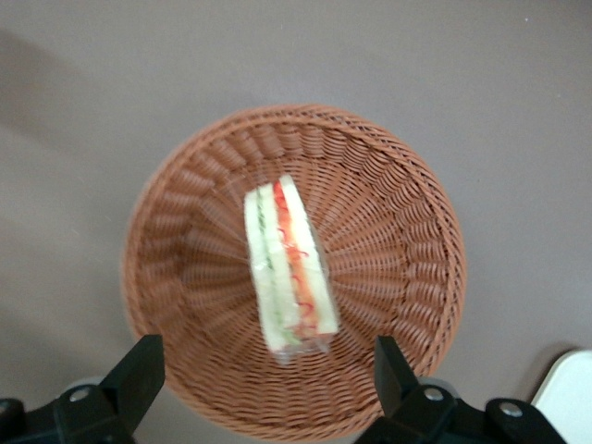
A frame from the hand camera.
Of the sandwich near (288, 268) and the basket near (399, 214), which sits deeper in the scene?

The basket

Of pixel (256, 224) and pixel (91, 23), which sits deeper in the scene?

Pixel (91, 23)

For this image, determine the depth of pixel (476, 217). (Unit: mm)

About 355 mm

Please report the distance between the lens and pixel (484, 149). (Unit: mm)

About 350 mm

